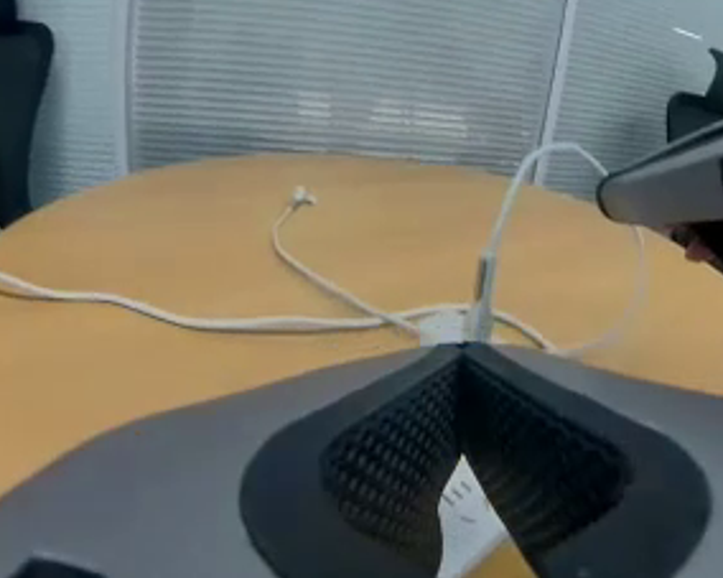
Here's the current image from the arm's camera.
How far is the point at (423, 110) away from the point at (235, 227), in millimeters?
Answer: ~556 millimeters
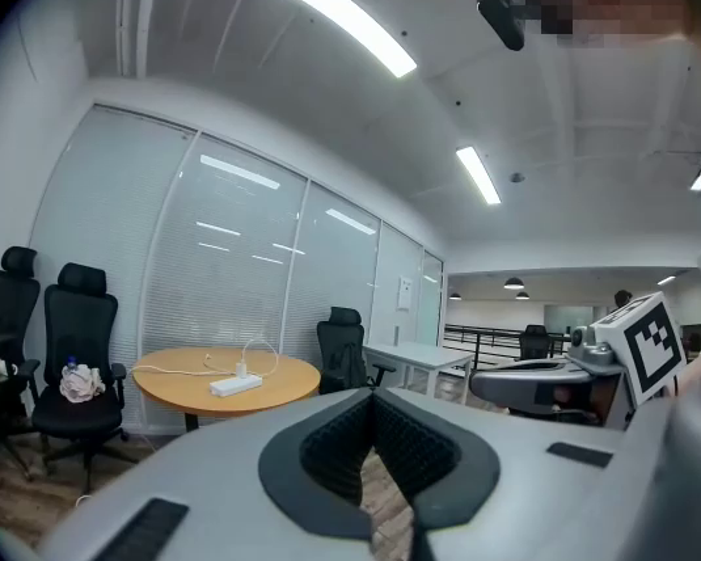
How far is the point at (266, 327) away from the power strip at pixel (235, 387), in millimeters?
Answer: ~919 millimeters
